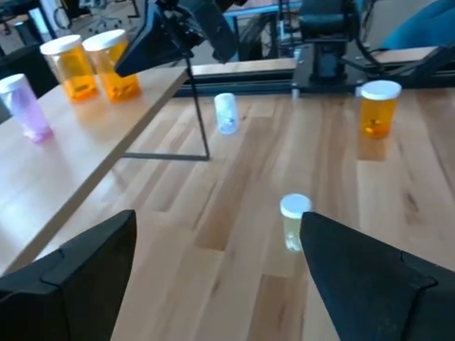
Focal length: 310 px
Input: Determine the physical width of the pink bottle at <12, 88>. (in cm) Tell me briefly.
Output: Approximately 2.6 cm.
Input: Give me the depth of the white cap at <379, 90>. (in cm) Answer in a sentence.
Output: The depth is 40.4 cm.
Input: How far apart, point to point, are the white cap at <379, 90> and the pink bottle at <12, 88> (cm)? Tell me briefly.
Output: Close to 43.0 cm.
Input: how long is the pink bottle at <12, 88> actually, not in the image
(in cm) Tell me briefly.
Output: Roughly 6.4 cm at its longest.
